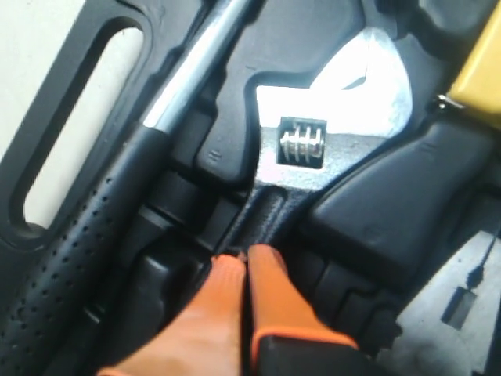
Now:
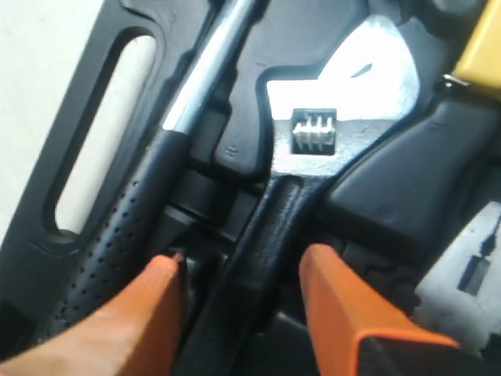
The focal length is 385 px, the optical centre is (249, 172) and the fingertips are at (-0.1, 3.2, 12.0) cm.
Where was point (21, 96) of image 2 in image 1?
out of view
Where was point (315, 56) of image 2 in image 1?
[308, 65]
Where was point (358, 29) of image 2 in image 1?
[353, 40]
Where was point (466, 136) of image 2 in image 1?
[458, 161]
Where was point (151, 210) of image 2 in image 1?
[124, 210]
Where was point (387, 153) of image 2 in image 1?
[376, 171]
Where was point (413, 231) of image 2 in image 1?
[399, 255]
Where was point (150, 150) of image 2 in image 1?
[128, 146]
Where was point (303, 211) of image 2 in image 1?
[285, 224]
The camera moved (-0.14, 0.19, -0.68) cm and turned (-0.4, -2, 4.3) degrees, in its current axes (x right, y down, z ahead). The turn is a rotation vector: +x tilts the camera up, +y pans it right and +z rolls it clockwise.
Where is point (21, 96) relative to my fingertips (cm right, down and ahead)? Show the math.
Same point in image 1: out of view, so can't triangulate
Estimated depth ≈ 20.9 cm
Right of the camera ≈ -12.2 cm
Down from the camera ≈ -4.1 cm
From the fingertips = (right, down, depth) - fingertips = (-12.2, -4.1, 20.9) - (-0.1, 3.2, 12.0) = (-12.1, -7.3, 8.9) cm
Would the fingertips close on that exact spot? no
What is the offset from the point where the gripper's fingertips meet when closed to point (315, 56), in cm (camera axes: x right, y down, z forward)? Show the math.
Same point in image 1: (308, 65)
Lens distortion: small
With the camera's turn undone = (308, 65) rotated by (0.4, 2, -4.3) degrees = (314, 57)
Disparity in x = 314 - 315 = -1 px, too small to triangulate
Estimated depth ≈ 13.8 cm
Right of the camera = (x - centre x) * depth / focal length = (315 - 249) * 13.8 / 385 = 2.4 cm
Down from the camera = (y - centre y) * depth / focal length = (56 - 172) * 13.8 / 385 = -4.2 cm
From the fingertips = (right, down, depth) - fingertips = (2.4, -4.2, 13.8) - (-0.1, 3.2, 12.0) = (2.5, -7.4, 1.8) cm
Would the fingertips close on that exact spot? no
